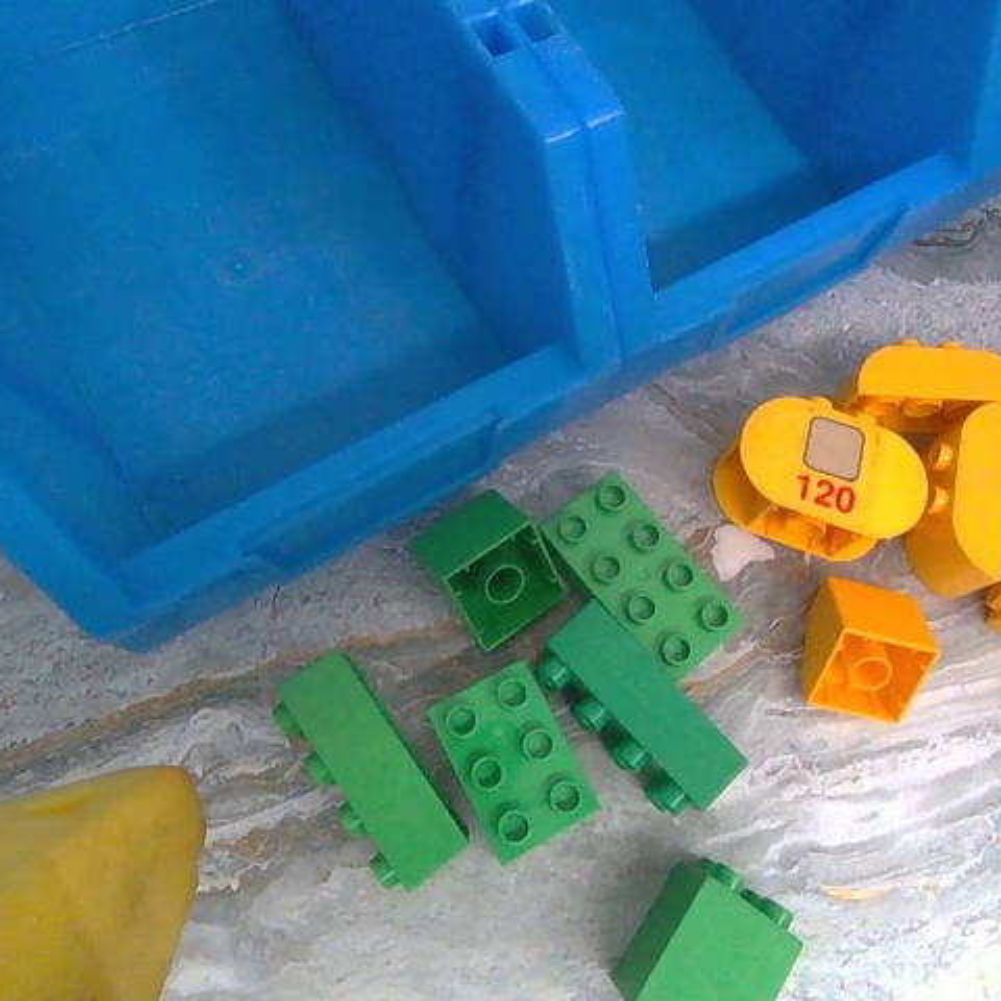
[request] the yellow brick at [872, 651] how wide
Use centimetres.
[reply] approximately 3.8 centimetres
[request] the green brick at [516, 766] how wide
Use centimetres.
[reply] approximately 3.1 centimetres
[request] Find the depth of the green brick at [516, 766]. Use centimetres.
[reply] approximately 23.2 centimetres
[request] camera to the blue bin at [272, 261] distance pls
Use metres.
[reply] approximately 0.283 metres
